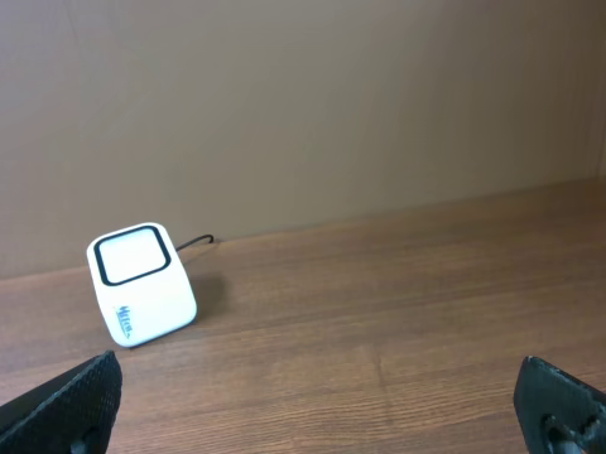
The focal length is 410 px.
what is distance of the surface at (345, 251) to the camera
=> 55.6 centimetres
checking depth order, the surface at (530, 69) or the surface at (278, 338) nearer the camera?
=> the surface at (278, 338)
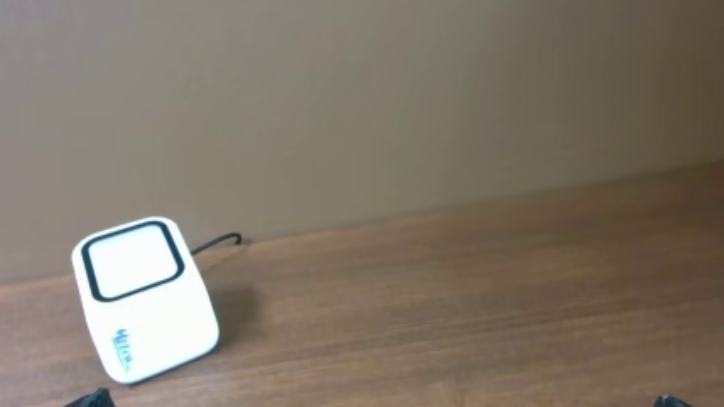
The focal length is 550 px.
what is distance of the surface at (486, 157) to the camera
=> 63.6 centimetres
